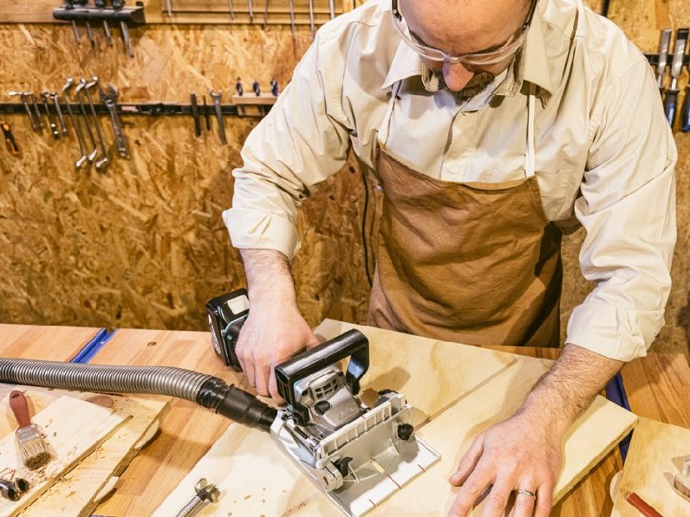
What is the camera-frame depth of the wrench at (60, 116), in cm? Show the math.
Edges: (53, 92), (66, 135)
Real span across the line of sight ≈ 20.1 cm
Apparent span = √((66 − 53)² + (135 − 92)²) = 45 px
Focal length ≈ 590 px
Depth = focal length × real span / apparent span = 590 × 20.1 / 45 = 263.5 cm
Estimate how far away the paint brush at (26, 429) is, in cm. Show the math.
Edges: (12, 391), (40, 467)
Real span across the line of sight ≈ 16.9 cm
Apparent span = √((40 − 12)² + (467 − 391)²) = 81 px
Depth = focal length × real span / apparent span = 590 × 16.9 / 81 = 123.1 cm
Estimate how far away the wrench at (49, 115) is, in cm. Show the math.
Edges: (43, 91), (57, 139)
Real span across the line of sight ≈ 22.4 cm
Apparent span = √((57 − 43)² + (139 − 91)²) = 50 px
Depth = focal length × real span / apparent span = 590 × 22.4 / 50 = 264.3 cm
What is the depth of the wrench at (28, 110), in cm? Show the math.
Edges: (12, 90), (41, 130)
Real span across the line of sight ≈ 21.7 cm
Apparent span = √((41 − 12)² + (130 − 90)²) = 49 px
Depth = focal length × real span / apparent span = 590 × 21.7 / 49 = 261.3 cm
